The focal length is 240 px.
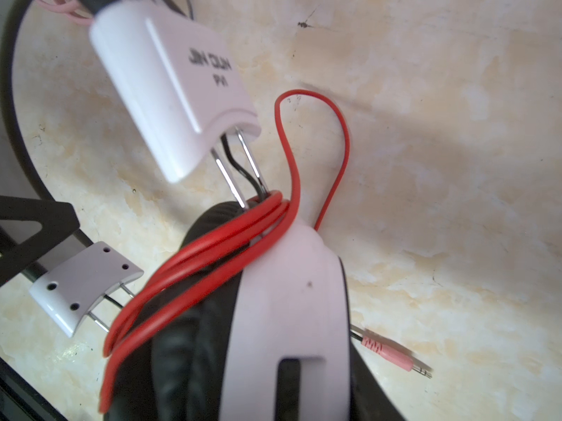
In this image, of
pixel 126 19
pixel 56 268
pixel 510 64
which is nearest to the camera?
pixel 126 19

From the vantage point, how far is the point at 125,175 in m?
0.23

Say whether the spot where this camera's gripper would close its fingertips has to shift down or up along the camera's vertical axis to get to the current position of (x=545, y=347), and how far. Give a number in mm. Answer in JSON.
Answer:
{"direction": "down", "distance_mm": 35}

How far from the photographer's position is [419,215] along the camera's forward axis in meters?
0.17

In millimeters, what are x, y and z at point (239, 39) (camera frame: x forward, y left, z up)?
(201, 37, 141)

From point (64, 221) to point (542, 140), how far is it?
308 mm

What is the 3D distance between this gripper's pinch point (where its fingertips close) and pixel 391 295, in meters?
0.11

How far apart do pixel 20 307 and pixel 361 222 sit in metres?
0.37

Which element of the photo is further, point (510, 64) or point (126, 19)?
point (510, 64)

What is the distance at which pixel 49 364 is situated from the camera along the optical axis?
9.97 inches

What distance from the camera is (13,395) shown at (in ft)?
0.87

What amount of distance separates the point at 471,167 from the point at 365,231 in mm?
82

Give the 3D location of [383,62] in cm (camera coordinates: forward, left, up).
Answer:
(17.5, -7.7, 10.5)

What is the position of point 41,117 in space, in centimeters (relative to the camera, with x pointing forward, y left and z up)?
(25.6, 26.7, 9.7)

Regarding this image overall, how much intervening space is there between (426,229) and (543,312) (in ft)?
0.27

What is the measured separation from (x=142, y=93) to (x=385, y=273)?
6.96 inches

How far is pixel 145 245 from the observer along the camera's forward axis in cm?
22.4

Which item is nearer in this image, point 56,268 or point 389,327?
point 56,268

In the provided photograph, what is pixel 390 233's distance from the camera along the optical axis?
0.17 metres

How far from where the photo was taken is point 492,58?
0.16m

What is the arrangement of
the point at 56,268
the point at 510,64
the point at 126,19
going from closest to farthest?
the point at 126,19, the point at 56,268, the point at 510,64

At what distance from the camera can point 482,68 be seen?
0.525 feet

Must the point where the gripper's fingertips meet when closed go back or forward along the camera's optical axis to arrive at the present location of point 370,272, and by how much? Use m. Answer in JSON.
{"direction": "forward", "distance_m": 0.082}

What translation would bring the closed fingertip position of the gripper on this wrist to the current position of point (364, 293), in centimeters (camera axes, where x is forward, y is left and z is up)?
(8.3, -6.4, -1.1)

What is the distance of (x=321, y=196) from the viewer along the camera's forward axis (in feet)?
0.61

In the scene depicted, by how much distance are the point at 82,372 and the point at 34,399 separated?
0.07 metres

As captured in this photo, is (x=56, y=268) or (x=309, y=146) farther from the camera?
(x=309, y=146)
